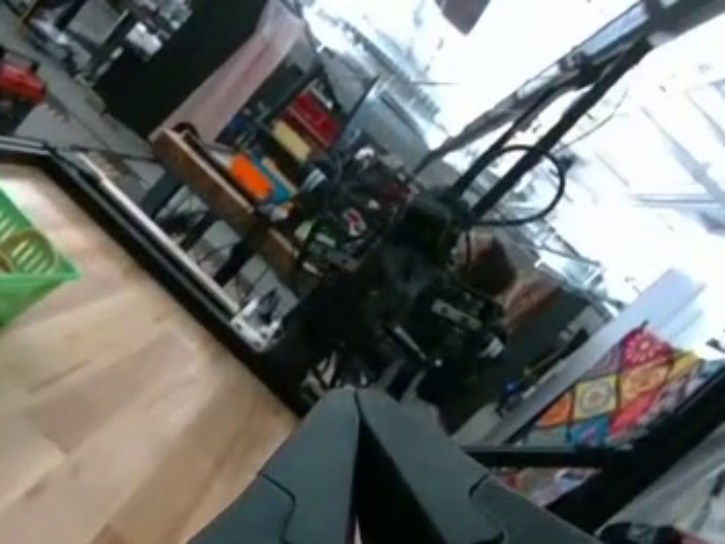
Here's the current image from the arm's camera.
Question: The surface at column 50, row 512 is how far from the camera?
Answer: approx. 33.3 cm

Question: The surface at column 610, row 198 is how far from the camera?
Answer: approx. 487.2 cm

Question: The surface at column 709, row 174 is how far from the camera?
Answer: approx. 468.4 cm

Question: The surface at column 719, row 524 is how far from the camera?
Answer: approx. 291.6 cm

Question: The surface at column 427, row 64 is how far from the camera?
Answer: approx. 512.2 cm

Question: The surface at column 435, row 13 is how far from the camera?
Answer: approx. 505.1 cm

